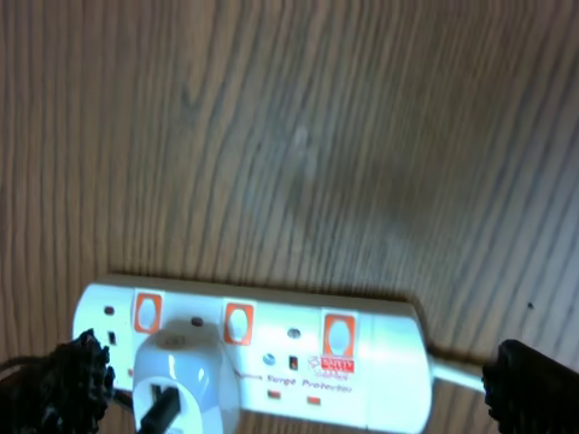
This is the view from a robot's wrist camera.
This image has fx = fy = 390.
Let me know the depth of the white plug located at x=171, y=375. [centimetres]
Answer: 18.4
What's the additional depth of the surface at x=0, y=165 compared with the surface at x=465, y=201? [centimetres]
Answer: 5.8
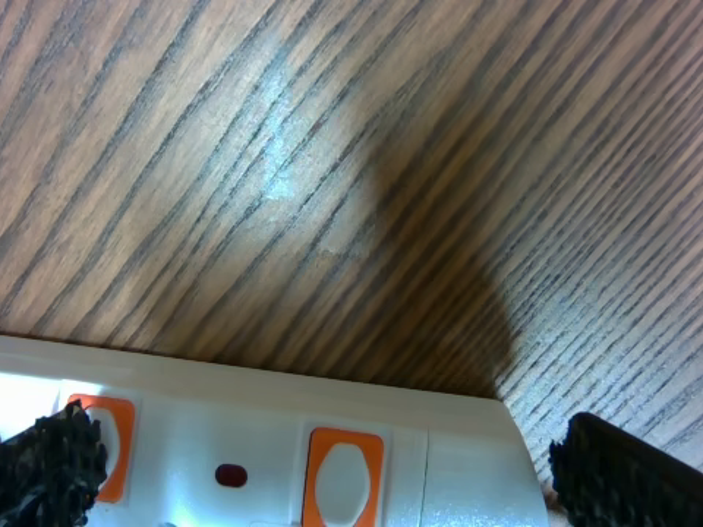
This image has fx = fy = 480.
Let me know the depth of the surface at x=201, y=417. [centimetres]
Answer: 10.0
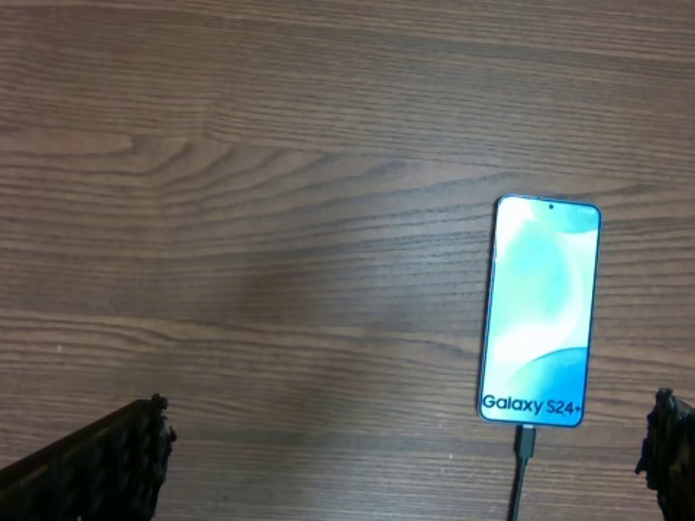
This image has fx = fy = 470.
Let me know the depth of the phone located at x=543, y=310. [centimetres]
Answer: 31.6
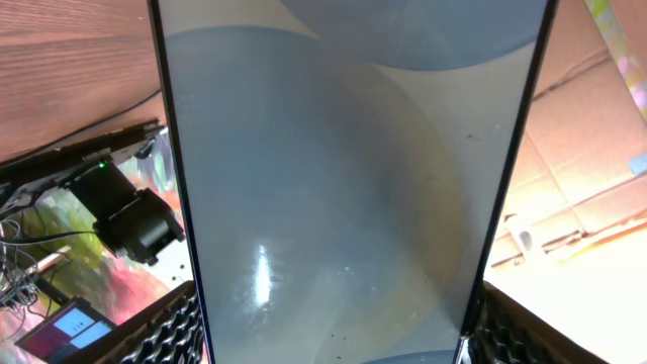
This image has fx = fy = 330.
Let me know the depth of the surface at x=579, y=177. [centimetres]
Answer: 82.2
